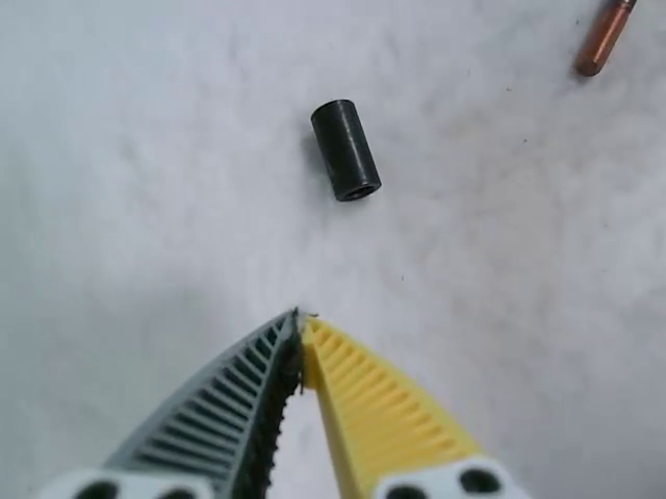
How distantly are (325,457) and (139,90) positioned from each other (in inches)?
6.21

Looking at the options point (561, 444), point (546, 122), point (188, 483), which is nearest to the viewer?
point (188, 483)

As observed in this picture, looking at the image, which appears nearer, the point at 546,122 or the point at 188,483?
the point at 188,483

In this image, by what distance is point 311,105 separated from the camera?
7.40 inches

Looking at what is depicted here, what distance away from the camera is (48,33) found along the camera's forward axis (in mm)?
194

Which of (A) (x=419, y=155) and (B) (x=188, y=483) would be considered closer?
(B) (x=188, y=483)

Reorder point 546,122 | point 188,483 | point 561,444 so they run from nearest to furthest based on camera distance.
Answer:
1. point 188,483
2. point 561,444
3. point 546,122

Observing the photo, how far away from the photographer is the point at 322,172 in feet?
0.602

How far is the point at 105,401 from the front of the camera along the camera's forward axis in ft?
0.554

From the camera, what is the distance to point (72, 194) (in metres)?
0.182

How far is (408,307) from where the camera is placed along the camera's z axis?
17.4 cm

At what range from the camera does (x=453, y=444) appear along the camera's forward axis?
0.273 ft

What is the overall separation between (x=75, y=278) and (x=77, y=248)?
0.011 m

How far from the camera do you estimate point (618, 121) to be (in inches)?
7.33

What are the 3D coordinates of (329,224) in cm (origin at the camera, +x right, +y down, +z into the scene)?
(-0.2, -1.0, 18.0)

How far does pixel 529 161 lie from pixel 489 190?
2.0 centimetres

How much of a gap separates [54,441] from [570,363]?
0.611 ft

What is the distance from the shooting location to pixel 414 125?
0.611 ft

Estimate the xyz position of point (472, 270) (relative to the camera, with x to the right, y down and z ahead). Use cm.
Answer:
(5.2, 0.8, 17.6)

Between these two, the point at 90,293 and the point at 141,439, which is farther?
the point at 90,293

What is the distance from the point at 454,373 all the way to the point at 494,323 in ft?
0.078

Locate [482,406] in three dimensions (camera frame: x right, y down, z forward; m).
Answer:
(0.052, 0.056, 0.168)

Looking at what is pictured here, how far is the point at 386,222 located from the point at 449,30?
0.085 meters
